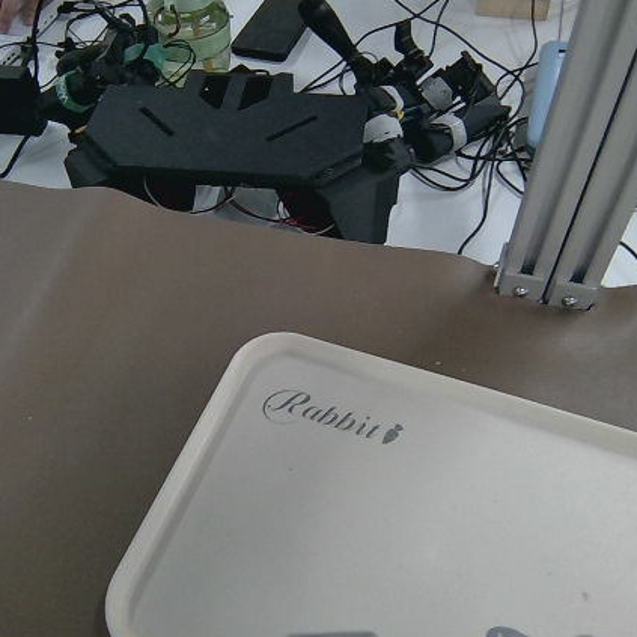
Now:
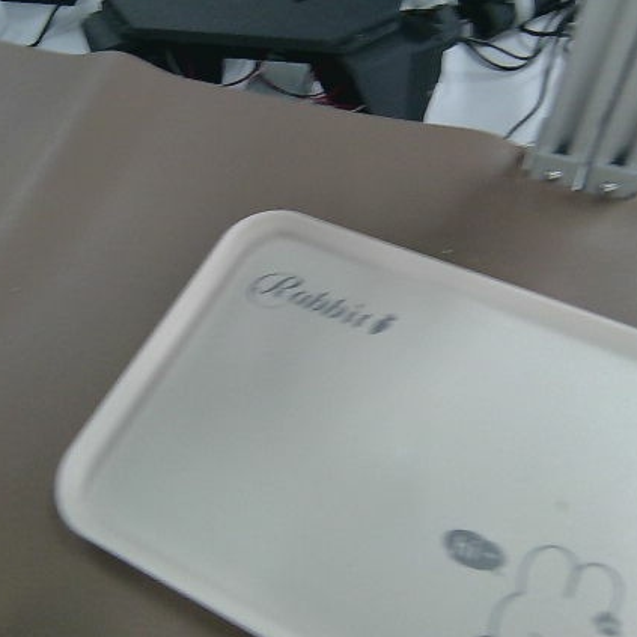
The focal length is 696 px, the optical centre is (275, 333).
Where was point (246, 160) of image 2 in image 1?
[240, 285]
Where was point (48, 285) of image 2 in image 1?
[60, 415]
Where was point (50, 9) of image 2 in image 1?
[18, 140]
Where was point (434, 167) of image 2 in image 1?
[414, 286]
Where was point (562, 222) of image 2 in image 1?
[535, 331]
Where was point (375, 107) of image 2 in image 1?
[347, 232]
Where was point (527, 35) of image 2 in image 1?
[464, 159]
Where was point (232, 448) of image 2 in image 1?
[266, 566]
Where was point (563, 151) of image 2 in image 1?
[529, 271]
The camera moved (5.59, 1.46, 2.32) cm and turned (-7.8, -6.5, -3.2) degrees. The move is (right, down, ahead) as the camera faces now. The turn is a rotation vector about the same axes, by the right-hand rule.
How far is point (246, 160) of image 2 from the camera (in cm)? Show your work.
Match in image 1: (240, 285)
Lens distortion: small
Corrected for the turn = (240, 285) rotated by (7.8, 6.5, 3.2) degrees = (325, 188)
Disparity in x = 325 − 246 = 79 px
Pixels from centre = 325 − 275 = 50 px
Depth = (focal length × move right − pixels from centre × move ahead) / disparity = (696 × 5.59 − 50 × 2.32) / 79 = (3890.64 − 116) / 79 = 3774.64 / 79 = 47.8 cm
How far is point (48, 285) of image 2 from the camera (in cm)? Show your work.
Match in image 1: (60, 415)
Lens distortion: small
Corrected for the turn = (60, 415) rotated by (7.8, 6.5, 3.2) degrees = (143, 309)
Disparity in x = 143 − 48 = 95 px
Pixels from centre = 143 − 275 = -132 px
Depth = (focal length × move right − pixels from centre × move ahead) / disparity = (696 × 5.59 − (-132) × 2.32) / 95 = (3890.64 − (-306.24)) / 95 = 4196.88 / 95 = 44.2 cm
